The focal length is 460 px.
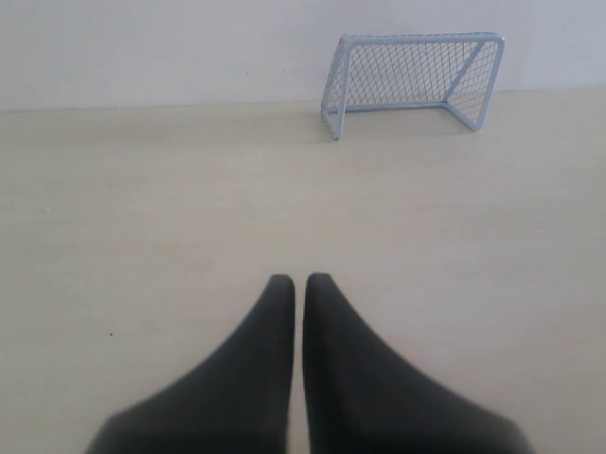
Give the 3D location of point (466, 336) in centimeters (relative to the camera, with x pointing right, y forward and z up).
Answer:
(12.0, 34.2, -9.5)

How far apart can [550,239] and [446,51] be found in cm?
33.7

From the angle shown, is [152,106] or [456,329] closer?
[456,329]

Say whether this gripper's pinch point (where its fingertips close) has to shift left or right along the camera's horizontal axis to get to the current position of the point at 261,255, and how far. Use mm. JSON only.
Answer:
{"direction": "left", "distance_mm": 37}

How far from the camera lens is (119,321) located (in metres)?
0.35

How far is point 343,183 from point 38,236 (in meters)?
0.30

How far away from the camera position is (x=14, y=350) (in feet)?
1.08

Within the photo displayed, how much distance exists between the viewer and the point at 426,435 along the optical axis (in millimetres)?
52

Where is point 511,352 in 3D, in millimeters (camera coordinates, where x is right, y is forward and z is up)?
(147, 330, -103)

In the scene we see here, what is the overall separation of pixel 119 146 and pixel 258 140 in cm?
16.9

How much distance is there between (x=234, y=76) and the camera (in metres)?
0.67

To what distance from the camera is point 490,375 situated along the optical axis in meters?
0.31

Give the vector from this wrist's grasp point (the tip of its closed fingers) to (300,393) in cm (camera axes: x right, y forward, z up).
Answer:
(-0.2, 18.7, -9.1)

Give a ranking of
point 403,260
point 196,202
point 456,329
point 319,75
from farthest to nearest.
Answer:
point 319,75, point 196,202, point 403,260, point 456,329

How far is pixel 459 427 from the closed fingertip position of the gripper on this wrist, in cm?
6.7

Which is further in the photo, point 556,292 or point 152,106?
point 152,106

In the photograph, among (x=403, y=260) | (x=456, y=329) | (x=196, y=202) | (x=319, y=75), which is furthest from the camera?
(x=319, y=75)

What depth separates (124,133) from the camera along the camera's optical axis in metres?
0.60

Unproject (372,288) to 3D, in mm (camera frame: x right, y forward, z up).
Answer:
(58, 380, -68)

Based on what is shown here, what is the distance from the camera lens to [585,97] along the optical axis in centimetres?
75.1

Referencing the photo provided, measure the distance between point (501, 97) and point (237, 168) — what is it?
1.506 ft

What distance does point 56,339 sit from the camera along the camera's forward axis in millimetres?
338

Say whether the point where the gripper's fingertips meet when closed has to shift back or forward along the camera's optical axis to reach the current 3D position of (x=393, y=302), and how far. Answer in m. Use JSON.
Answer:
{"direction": "forward", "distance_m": 0.249}

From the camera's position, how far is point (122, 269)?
0.40 meters

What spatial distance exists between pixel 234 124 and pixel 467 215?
1.087ft

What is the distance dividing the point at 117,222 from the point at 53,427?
0.671 ft

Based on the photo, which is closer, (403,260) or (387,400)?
(387,400)
